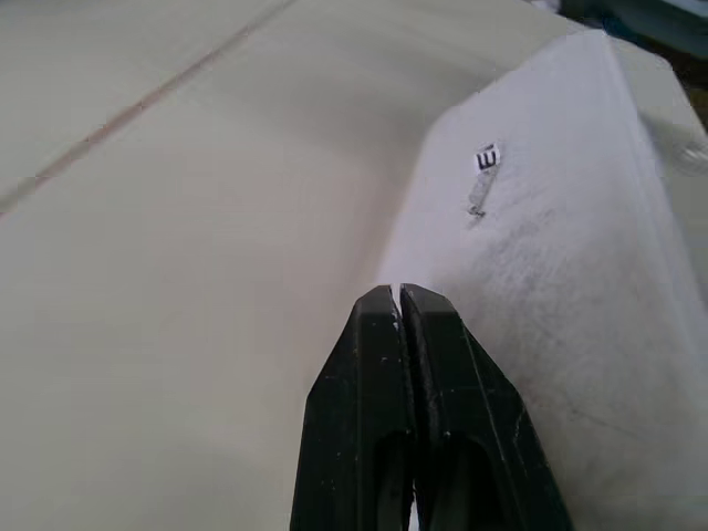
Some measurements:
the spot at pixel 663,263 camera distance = 2.9 inches
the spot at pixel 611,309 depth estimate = 3.0 inches
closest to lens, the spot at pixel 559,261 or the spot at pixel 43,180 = the spot at pixel 559,261
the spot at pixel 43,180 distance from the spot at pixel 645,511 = 7.8 inches
